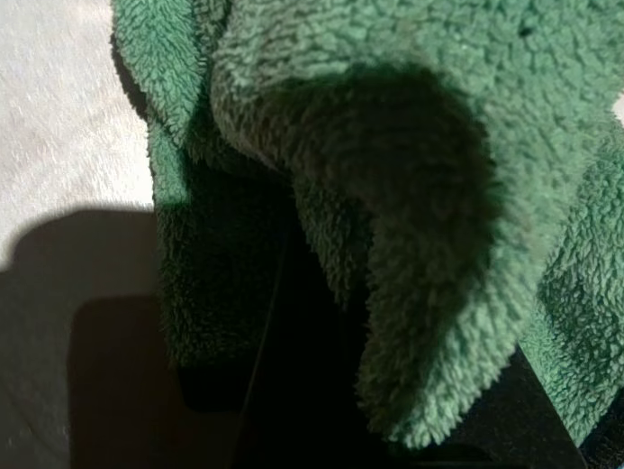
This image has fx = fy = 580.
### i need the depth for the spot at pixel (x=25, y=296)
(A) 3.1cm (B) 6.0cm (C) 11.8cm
(C)

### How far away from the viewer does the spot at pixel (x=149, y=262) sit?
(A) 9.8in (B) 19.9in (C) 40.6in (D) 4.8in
(D)

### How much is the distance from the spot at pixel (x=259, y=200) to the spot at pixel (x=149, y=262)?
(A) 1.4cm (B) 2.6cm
(B)

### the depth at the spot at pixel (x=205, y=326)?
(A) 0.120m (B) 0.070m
(A)

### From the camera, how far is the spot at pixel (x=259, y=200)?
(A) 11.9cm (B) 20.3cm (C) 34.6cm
(A)

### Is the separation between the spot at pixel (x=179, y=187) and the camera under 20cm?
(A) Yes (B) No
(A)

